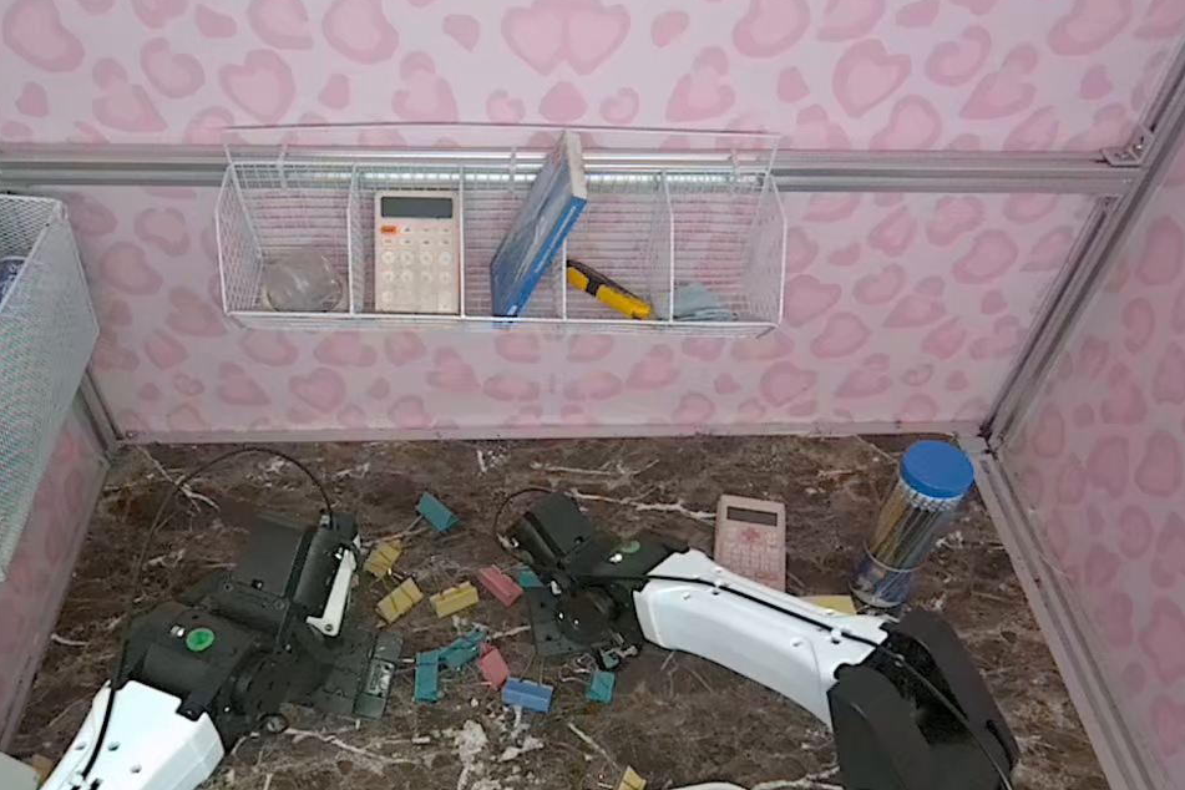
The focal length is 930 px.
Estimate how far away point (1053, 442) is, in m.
1.170
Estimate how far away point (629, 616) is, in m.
0.695
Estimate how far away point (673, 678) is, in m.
1.003
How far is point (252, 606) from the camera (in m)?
0.581
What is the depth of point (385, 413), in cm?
125.5
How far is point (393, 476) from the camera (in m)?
1.193
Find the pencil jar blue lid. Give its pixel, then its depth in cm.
(935, 475), 92.7 cm
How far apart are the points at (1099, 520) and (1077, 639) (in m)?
0.142
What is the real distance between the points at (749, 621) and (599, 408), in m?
0.658
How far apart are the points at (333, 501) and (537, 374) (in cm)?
30.8
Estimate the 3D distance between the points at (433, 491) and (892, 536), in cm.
53.5
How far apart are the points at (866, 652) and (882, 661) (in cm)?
1.8
